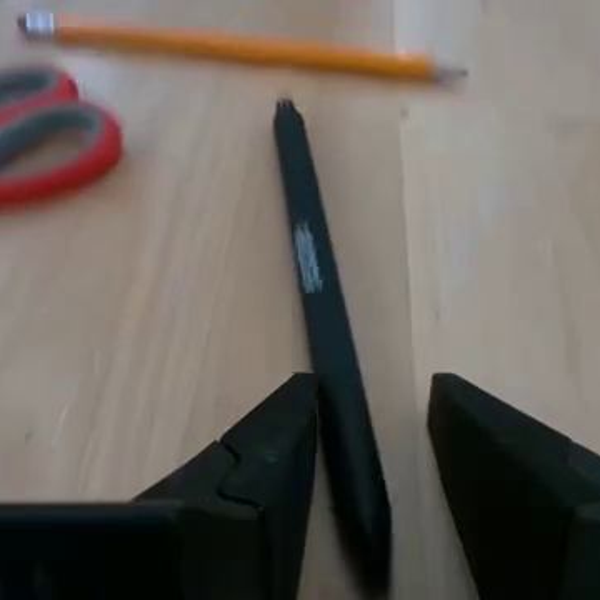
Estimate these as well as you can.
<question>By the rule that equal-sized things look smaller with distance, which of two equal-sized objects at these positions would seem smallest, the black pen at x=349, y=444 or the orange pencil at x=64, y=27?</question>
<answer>the orange pencil</answer>
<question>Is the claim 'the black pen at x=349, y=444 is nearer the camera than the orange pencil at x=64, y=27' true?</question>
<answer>yes</answer>
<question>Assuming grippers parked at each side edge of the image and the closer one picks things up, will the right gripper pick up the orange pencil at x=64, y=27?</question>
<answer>no</answer>
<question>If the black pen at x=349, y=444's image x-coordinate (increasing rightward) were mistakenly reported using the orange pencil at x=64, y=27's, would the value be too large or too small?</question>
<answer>too small</answer>
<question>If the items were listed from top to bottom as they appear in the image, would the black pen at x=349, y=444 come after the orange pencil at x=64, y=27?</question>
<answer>yes</answer>
